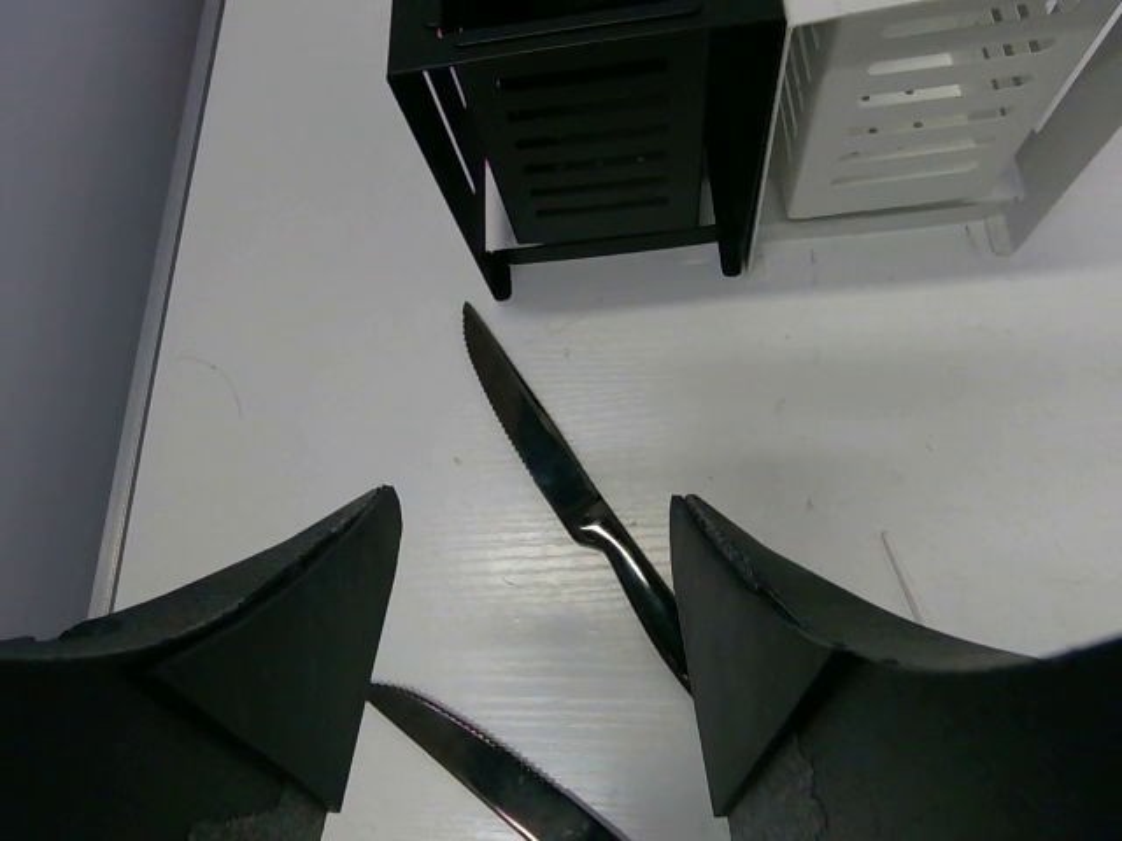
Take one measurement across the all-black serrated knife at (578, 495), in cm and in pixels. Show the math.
True span ≈ 1.8 cm
Opposite edges: (555, 511), (593, 485)
Apparent span = √((593 - 555)² + (511 - 485)²) = 46 px
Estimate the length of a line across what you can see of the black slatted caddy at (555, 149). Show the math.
True span ≈ 10.9 cm
Opposite edges: (421, 149), (765, 149)
Apparent span = 765 - 421 = 344 px
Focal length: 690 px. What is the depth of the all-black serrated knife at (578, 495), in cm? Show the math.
Distance from the camera = focal length × true span / apparent span = 690 × 1.8 / 46 = 27.0 cm
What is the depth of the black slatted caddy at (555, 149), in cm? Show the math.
Distance from the camera = focal length × true span / apparent span = 690 × 10.9 / 344 = 21.9 cm
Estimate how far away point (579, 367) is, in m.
0.29
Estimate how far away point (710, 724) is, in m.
0.11
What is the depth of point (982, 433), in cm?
25.8
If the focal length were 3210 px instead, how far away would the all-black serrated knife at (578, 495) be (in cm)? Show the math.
Distance from the camera = focal length × true span / apparent span = 3210 × 1.8 / 46 = 125.6 cm
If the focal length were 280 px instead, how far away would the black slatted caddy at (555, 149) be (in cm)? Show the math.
Distance from the camera = focal length × true span / apparent span = 280 × 10.9 / 344 = 8.9 cm
